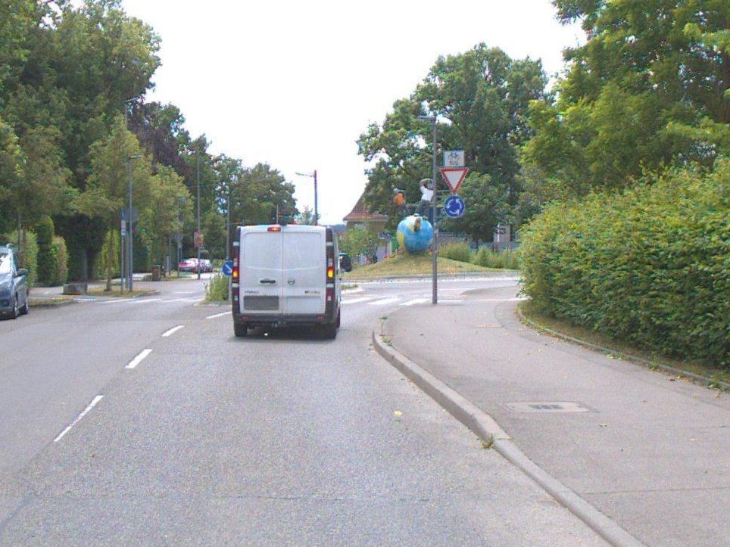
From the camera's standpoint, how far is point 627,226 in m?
17.1

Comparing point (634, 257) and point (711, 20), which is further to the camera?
point (711, 20)

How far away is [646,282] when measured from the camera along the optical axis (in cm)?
1604

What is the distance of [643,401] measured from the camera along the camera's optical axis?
1180 cm

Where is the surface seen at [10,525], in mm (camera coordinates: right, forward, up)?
(-1999, 6856, -1357)

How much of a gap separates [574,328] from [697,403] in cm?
932

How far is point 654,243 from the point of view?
15.6 meters

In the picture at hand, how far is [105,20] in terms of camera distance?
2856 inches

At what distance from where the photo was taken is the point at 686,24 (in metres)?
20.3

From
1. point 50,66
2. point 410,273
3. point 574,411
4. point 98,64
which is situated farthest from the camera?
point 98,64

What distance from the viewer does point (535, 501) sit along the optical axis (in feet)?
25.2

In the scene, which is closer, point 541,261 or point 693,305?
point 693,305

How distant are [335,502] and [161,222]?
68014 mm

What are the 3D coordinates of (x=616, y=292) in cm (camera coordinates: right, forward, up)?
(346, 1711, -25)

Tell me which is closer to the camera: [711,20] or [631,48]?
[711,20]

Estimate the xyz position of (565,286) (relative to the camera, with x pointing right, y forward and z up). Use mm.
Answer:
(3651, 22588, -216)

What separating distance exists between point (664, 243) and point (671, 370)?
158cm

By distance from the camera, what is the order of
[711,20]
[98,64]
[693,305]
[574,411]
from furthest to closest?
[98,64] > [711,20] > [693,305] > [574,411]

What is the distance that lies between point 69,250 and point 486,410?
6004 cm

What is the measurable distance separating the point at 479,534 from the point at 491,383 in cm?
650

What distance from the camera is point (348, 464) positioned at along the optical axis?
350 inches

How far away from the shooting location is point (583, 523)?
23.2 ft

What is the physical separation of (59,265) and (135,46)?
1764 centimetres
